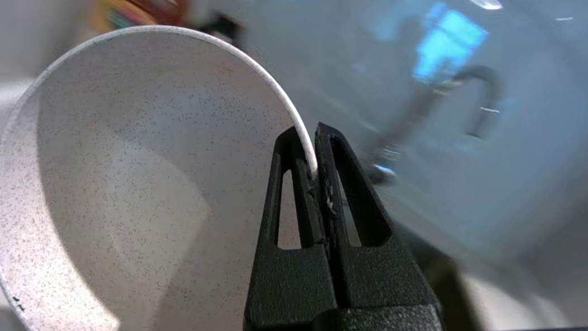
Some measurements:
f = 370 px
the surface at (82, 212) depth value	17.3 cm
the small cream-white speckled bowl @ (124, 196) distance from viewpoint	18.1 cm
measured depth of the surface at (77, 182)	17.1 cm
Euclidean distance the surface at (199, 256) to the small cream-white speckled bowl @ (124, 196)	4.9 cm
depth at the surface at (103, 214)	17.8 cm
